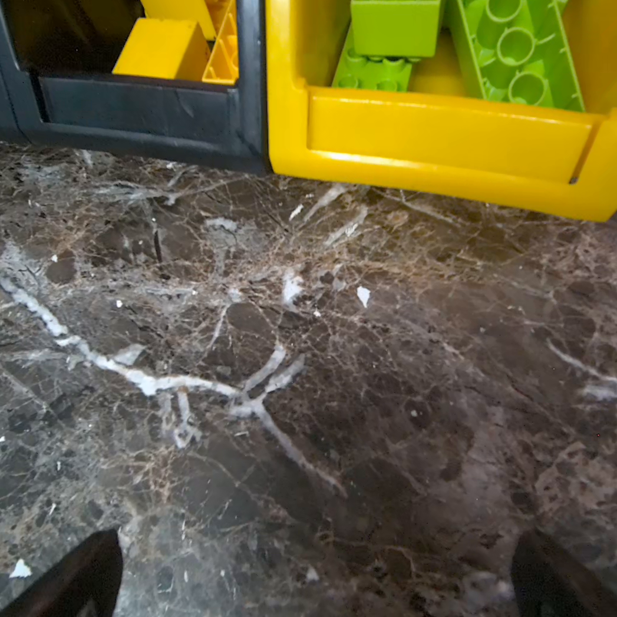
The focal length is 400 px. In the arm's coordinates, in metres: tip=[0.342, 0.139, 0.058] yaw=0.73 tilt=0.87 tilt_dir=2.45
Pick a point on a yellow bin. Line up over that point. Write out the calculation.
Yellow bin: pixel (434, 140)
Spot straight below the gripper: (333, 537)
Offset right in the image ≈ 0.042 m
Offset up in the image ≈ 0.116 m
Image right, in the arm's axes = (cos(yaw), sin(yaw)) = (cos(0.73), sin(0.73)) = (0.745, 0.667)
Image up, in the arm's axes = (-sin(yaw), cos(yaw)) = (-0.667, 0.745)
Move = offset right × image right + offset up × image up = 0.042 × (0.745, 0.667) + 0.116 × (-0.667, 0.745) = (-0.046, 0.114) m
Goal = tip + move = (0.342, 0.139) + (-0.046, 0.114) = (0.296, 0.253) m
Length of the move = √((-0.046)² + 0.114²) = 0.123 m
Lined up before moving (within 0.02 m)? 0.123 ≥ 0.02, so no
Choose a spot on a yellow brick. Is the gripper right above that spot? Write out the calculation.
Yellow brick: pixel (167, 46)
Spot straight below the gripper: (333, 537)
Offset right in the image ≈ -0.064 m
Offset up in the image ≈ 0.185 m
Image right, in the arm's axes = (cos(yaw), sin(yaw)) = (cos(0.73), sin(0.73)) = (0.745, 0.667)
Image up, in the arm's axes = (-sin(yaw), cos(yaw)) = (-0.667, 0.745)
Move = offset right × image right + offset up × image up = -0.064 × (0.745, 0.667) + 0.185 × (-0.667, 0.745) = (-0.171, 0.095) m
Goal = tip + move = (0.342, 0.139) + (-0.171, 0.095) = (0.171, 0.234) m
Length of the move = √((-0.171)² + 0.095²) = 0.196 m
Lined up (within 0.02 m)? 0.196 ≥ 0.02, so no
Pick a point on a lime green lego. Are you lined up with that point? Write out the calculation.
Lime green lego: pixel (504, 17)
Spot straight below the gripper: (333, 537)
Offset right in the image ≈ 0.075 m
Offset up in the image ≈ 0.171 m
Image right, in the arm's axes = (cos(yaw), sin(yaw)) = (cos(0.73), sin(0.73)) = (0.745, 0.667)
Image up, in the arm's axes = (-sin(yaw), cos(yaw)) = (-0.667, 0.745)
Move = offset right × image right + offset up × image up = 0.075 × (0.745, 0.667) + 0.171 × (-0.667, 0.745) = (-0.058, 0.177) m
Goal = tip + move = (0.342, 0.139) + (-0.058, 0.177) = (0.284, 0.316) m
Length of the move = √((-0.058)² + 0.177²) = 0.186 m
Lined up (within 0.02 m)? 0.186 ≥ 0.02, so no
